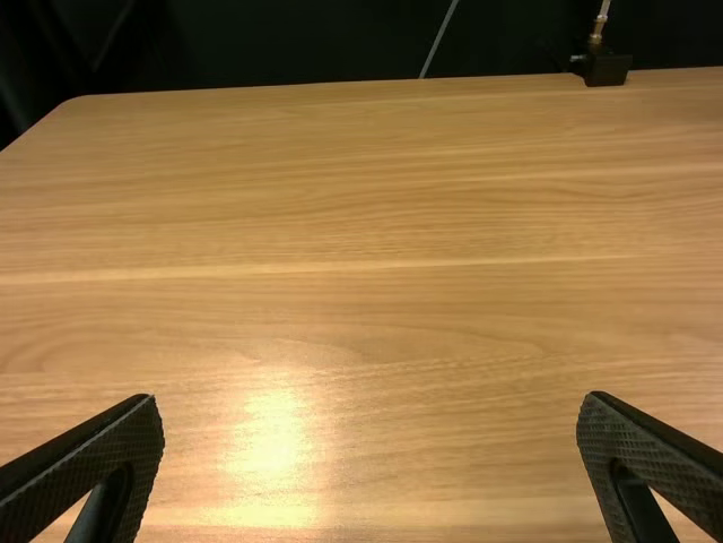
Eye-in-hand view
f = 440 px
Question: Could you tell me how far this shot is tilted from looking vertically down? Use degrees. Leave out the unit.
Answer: 47

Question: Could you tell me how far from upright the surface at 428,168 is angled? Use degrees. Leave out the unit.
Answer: 90

